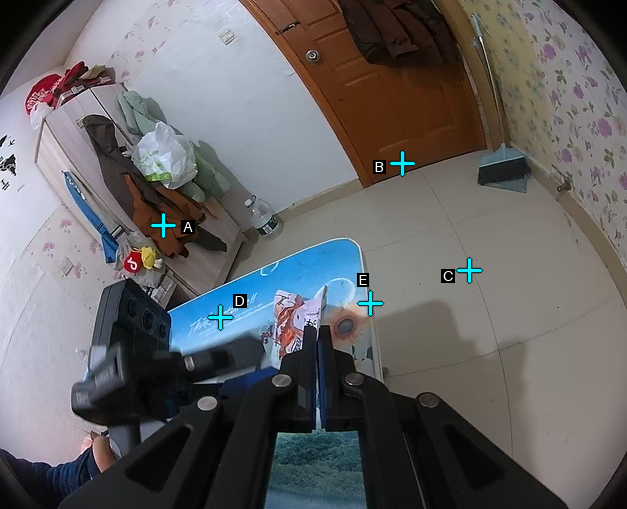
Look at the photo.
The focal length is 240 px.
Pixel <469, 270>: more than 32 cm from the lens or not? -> Yes.
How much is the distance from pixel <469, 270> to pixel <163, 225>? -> 141.2 cm.
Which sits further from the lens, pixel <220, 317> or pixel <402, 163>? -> Pixel <402, 163>.
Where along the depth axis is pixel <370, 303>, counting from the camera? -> 22.8 cm.
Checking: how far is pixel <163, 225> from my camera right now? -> 105.6 cm.
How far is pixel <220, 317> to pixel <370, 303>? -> 23.7 cm.
